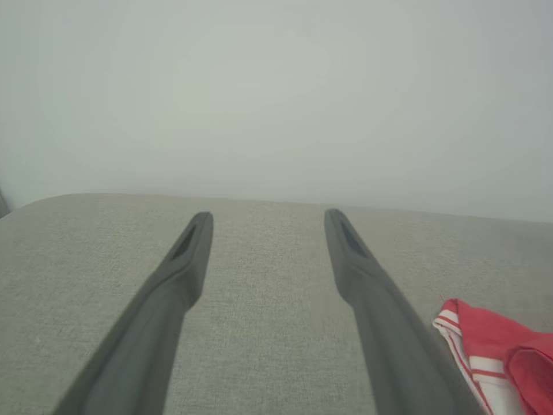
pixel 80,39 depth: 49.4 centimeters.
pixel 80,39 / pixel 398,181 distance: 67.8 centimeters.
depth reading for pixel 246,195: 63.3 centimeters.
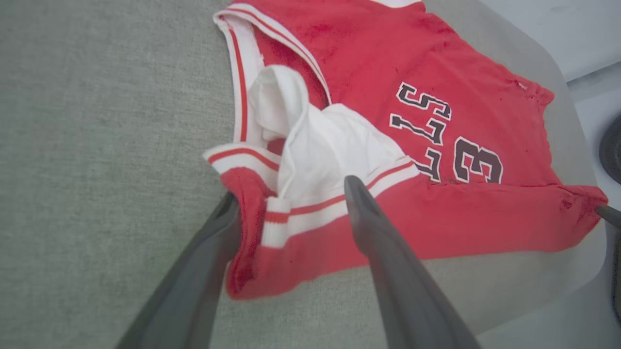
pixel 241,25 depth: 16.7 centimeters.
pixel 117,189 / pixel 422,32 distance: 29.7 centimeters.
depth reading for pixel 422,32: 24.9 centimeters.
